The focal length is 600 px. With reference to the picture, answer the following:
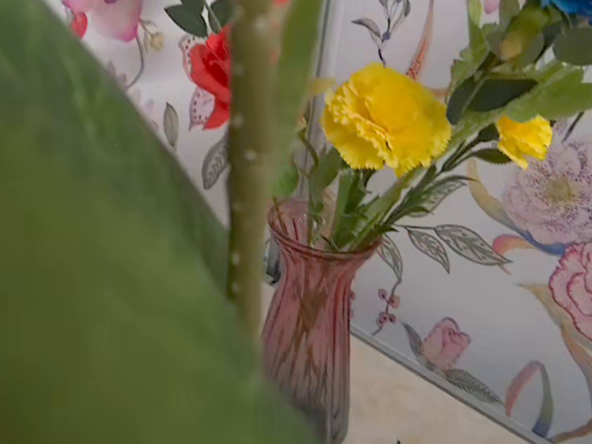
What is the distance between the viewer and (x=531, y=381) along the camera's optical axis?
73.1 cm

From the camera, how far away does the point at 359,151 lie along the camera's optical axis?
0.36 meters

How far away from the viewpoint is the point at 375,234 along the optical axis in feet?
1.62

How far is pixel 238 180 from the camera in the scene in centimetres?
9.6

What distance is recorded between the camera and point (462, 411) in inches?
26.77

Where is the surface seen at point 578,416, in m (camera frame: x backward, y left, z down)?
(-0.708, -0.304, 0.195)

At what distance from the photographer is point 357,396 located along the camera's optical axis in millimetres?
674

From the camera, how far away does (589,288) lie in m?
0.66

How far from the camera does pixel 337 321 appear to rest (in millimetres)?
532

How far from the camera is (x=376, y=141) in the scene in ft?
1.17

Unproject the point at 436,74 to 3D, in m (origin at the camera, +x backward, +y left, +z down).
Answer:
(-0.699, -0.160, -0.164)

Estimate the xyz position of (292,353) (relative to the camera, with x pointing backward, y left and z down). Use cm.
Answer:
(-53.4, 0.6, 10.5)
